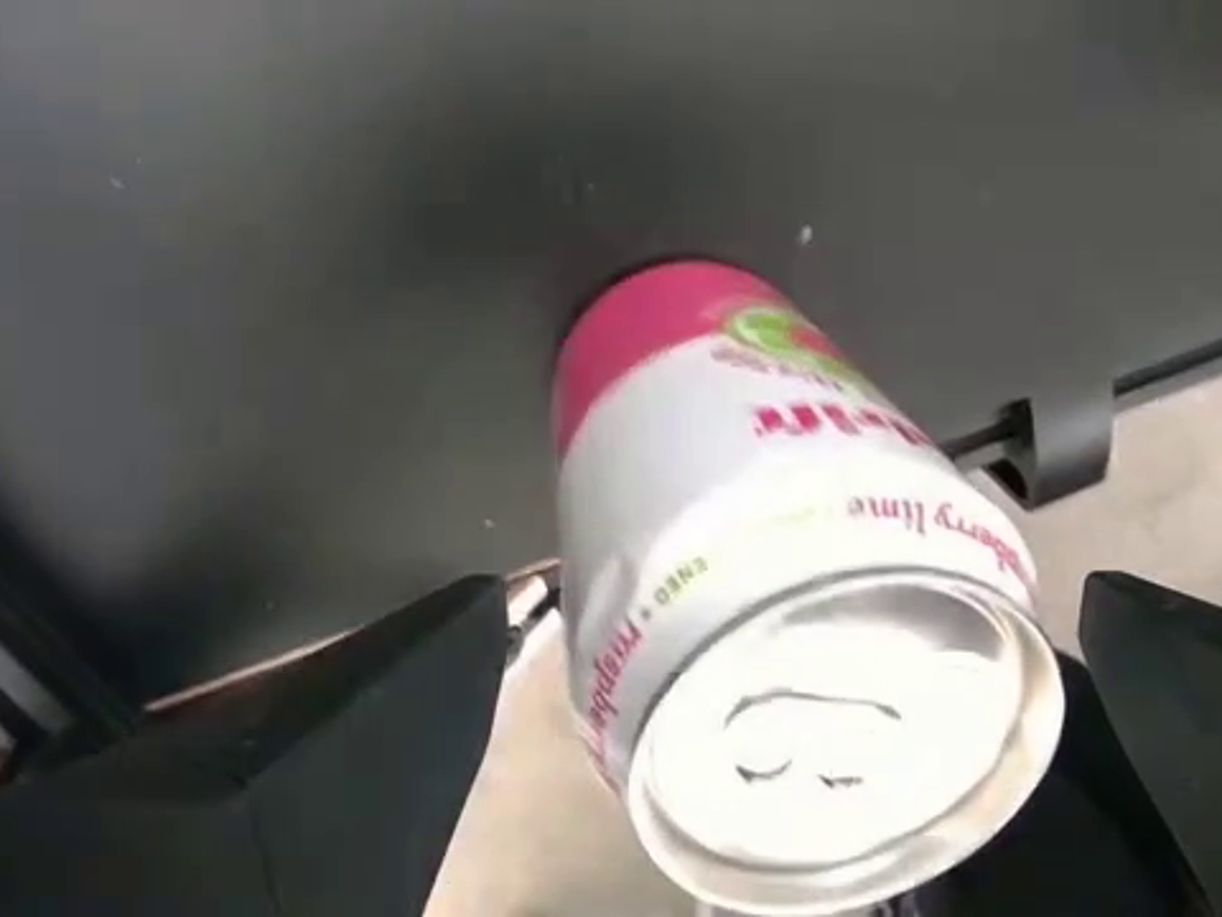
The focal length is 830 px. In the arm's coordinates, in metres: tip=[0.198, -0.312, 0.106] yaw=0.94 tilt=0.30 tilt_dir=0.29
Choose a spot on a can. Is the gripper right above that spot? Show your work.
Can: at (815, 683)
Going straight down, the gripper lands at: (793, 609)
Offset right in the image ≈ -0.001 m
Offset up in the image ≈ -0.002 m
Image right, in the arm's axes = (cos(yaw), sin(yaw)) = (cos(0.94), sin(0.94)) = (0.590, 0.808)
Image up, in the arm's axes = (-sin(yaw), cos(yaw)) = (-0.808, 0.590)
Move = offset right × image right + offset up × image up = -0.001 × (0.590, 0.808) + (-0.002) × (-0.808, 0.590) = (0.001, -0.002) m
Target = tip + move = (0.198, -0.312) + (0.001, -0.002) = (0.199, -0.314) m
Distance to move = √(0.001² + (-0.002)²) = 0.002 m
Lined up (within 0.02 m)? 0.002 < 0.02, so yes
